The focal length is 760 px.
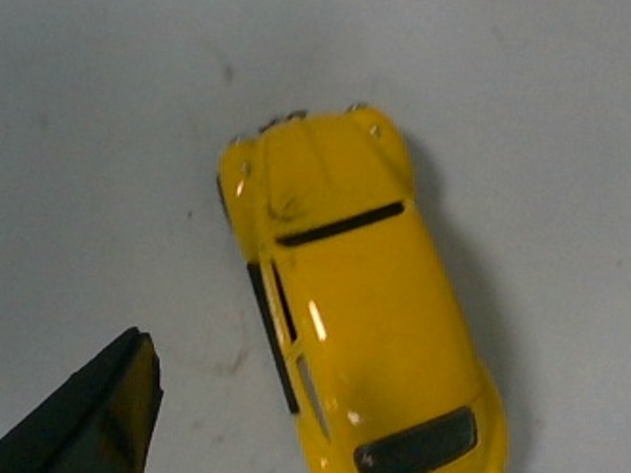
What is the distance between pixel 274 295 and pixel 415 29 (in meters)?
0.10

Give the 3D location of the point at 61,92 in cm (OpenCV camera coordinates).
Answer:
(-7.2, -4.1, 21.6)

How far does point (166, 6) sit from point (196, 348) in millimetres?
103

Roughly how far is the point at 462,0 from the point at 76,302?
0.14 meters

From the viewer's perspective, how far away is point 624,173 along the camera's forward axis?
211 millimetres

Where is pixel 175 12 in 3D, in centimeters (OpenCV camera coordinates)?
(-4.2, -6.7, 22.5)

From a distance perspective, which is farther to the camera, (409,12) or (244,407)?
(409,12)

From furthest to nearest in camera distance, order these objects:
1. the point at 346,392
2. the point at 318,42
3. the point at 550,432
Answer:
the point at 318,42, the point at 550,432, the point at 346,392

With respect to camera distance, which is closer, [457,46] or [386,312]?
[386,312]

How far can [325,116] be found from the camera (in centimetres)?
19.1

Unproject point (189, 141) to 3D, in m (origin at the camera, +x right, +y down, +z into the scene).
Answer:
(-0.035, -0.027, 0.212)

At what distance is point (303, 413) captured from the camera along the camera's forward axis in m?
0.17

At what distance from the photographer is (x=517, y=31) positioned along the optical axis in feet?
0.74

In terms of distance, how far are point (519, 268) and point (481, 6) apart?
0.277ft

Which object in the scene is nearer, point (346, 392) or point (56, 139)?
point (346, 392)

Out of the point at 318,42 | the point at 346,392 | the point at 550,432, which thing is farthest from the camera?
the point at 318,42

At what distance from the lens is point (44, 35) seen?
0.728 feet

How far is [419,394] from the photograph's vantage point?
0.16m

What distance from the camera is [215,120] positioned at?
0.704ft

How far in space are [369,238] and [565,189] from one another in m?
0.07

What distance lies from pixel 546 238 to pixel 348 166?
64mm

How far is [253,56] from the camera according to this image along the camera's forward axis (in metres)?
0.22

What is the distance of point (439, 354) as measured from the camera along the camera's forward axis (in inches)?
6.43
